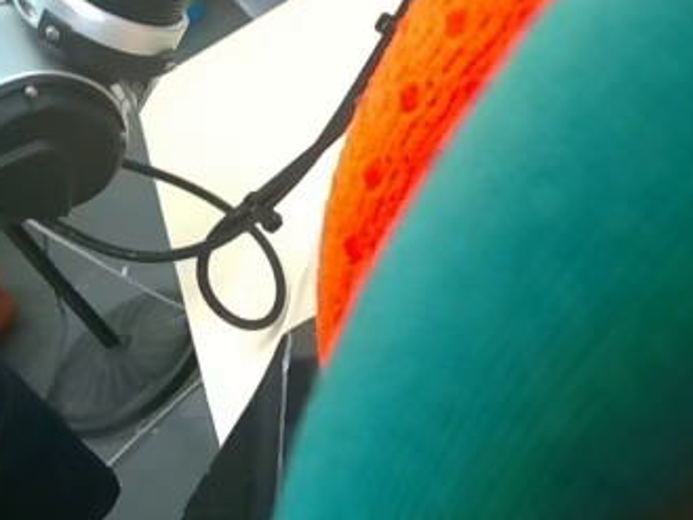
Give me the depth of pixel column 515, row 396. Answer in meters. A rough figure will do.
0.05 meters
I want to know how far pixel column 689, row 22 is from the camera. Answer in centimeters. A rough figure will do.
5 centimeters
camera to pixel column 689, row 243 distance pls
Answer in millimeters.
48 millimeters
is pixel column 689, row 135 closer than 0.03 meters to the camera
no
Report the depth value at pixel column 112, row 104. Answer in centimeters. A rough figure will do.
31 centimeters
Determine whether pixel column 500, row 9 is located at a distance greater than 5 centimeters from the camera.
yes
